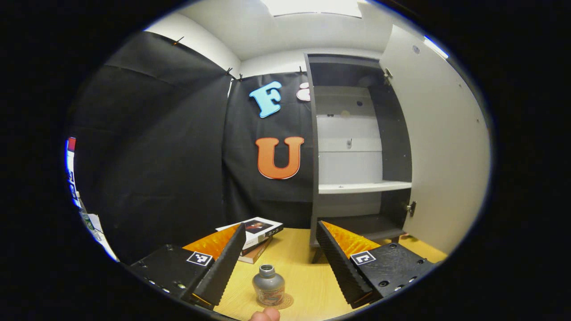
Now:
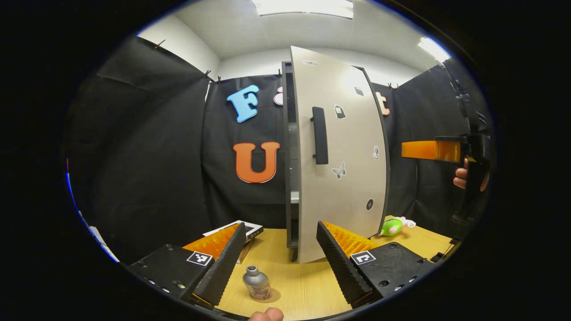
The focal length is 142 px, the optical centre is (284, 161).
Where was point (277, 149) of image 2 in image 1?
[301, 144]
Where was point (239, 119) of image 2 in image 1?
[262, 115]
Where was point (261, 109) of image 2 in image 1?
[284, 105]
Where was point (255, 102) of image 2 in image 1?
[278, 98]
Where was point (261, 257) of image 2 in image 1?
[277, 258]
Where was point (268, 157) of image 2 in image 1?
[291, 152]
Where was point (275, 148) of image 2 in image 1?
[299, 143]
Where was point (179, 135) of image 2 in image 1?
[201, 128]
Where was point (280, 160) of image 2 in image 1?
[305, 156]
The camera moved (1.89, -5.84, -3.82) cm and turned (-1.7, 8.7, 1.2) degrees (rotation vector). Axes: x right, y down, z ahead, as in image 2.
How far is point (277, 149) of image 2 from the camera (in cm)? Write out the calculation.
In image 1: (301, 144)
Lens distortion: small
With the camera's turn undone = (301, 144) rotated by (1.7, -8.7, -1.2) degrees = (279, 140)
Shift in y = 140 - 149 = -9 px, too small to triangulate
Estimated depth ≈ 88.2 cm
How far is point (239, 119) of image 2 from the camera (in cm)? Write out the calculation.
In image 1: (262, 115)
Lens distortion: too large to triangulate
Estimated depth ≈ 94.5 cm
